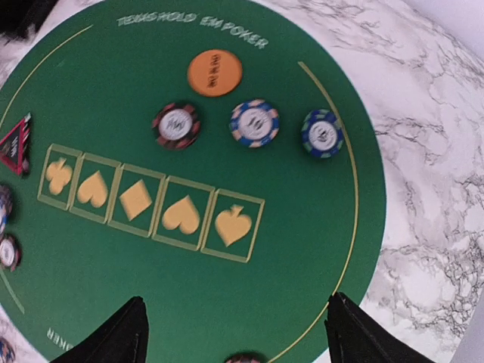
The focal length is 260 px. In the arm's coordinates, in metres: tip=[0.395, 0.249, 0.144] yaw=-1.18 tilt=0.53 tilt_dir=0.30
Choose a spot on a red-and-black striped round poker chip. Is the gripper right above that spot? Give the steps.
Red-and-black striped round poker chip: at (177, 124)
Going straight down, the gripper lands at: (230, 249)
Error right in the picture ≈ -0.045 m
Error up in the picture ≈ 0.109 m
Picture right, in the arm's axes = (cos(yaw), sin(yaw)) = (cos(-1.18), sin(-1.18)) = (0.381, -0.925)
Picture up, in the arm's axes = (-sin(yaw), cos(yaw)) = (0.925, 0.381)
Move = error right × picture right + error up × picture up = -0.045 × (0.381, -0.925) + 0.109 × (0.925, 0.381) = (0.084, 0.083) m
Target = tip + move = (0.395, 0.249) + (0.084, 0.083) = (0.479, 0.332) m
Length of the move = √(0.084² + 0.083²) = 0.118 m
Lined up (within 0.02 m)? 0.118 ≥ 0.02, so no
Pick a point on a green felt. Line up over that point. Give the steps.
Green felt: at (94, 97)
Going straight down, the gripper lands at: (230, 249)
Error right in the picture ≈ -0.134 m
Error up in the picture ≈ 0.145 m
Picture right, in the arm's axes = (cos(yaw), sin(yaw)) = (cos(-1.18), sin(-1.18)) = (0.381, -0.925)
Picture up, in the arm's axes = (-sin(yaw), cos(yaw)) = (0.925, 0.381)
Move = error right × picture right + error up × picture up = -0.134 × (0.381, -0.925) + 0.145 × (0.925, 0.381) = (0.083, 0.179) m
Target = tip + move = (0.395, 0.249) + (0.083, 0.179) = (0.478, 0.428) m
Length of the move = √(0.083² + 0.179²) = 0.197 m
Lined up before moving (within 0.02 m)? 0.197 ≥ 0.02, so no
